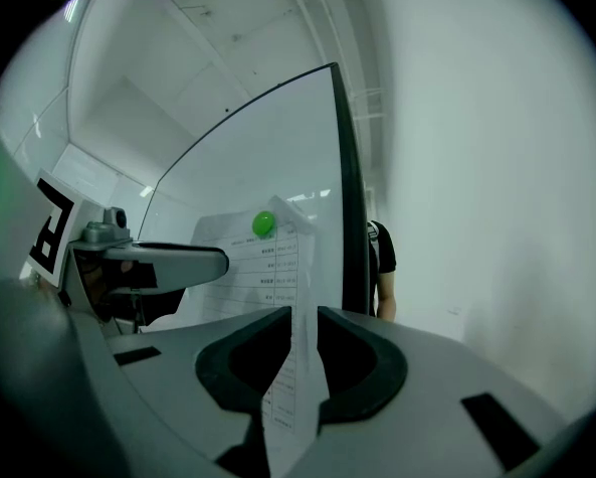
The camera is separated from the spot at (403, 205) by 1.24 metres.
A straight line from the spot at (299, 139) to the spot at (363, 255) would be 0.19 metres long.
Of the spot at (406, 202) and the spot at (299, 139), the shallower in depth is the spot at (299, 139).
